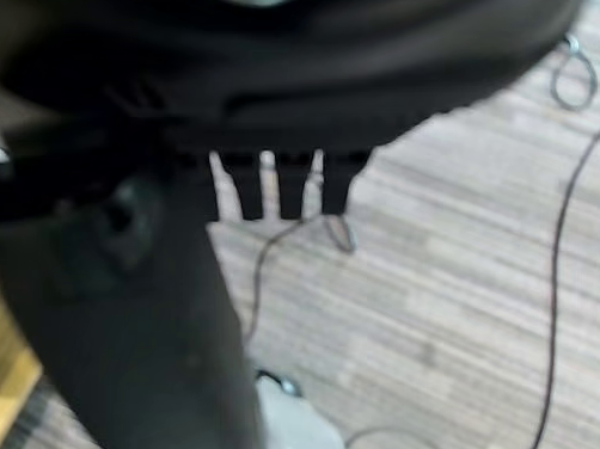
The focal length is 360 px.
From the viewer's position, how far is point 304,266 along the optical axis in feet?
1.84

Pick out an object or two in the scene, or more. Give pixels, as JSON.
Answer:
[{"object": "grey striped floor", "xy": [482, 285]}]

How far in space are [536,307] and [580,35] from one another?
51.3cm

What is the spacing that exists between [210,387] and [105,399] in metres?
0.03

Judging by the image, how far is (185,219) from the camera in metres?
0.08

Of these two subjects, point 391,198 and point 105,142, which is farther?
point 391,198

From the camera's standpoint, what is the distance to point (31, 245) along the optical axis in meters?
0.06

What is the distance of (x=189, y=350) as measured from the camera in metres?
0.09

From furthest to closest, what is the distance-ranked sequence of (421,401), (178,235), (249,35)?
(421,401) > (178,235) > (249,35)

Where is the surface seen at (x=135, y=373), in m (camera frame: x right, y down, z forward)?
(-0.037, 0.033, 0.079)

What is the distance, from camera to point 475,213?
1.886 ft

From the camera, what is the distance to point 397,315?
0.53 meters

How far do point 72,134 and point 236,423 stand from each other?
0.292 ft

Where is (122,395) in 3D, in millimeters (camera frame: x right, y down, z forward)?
(-40, 39, 81)

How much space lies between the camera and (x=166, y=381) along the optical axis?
0.277 ft

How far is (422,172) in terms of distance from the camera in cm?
60.0

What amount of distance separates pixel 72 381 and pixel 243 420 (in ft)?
0.17

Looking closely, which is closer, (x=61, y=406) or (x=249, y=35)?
(x=249, y=35)
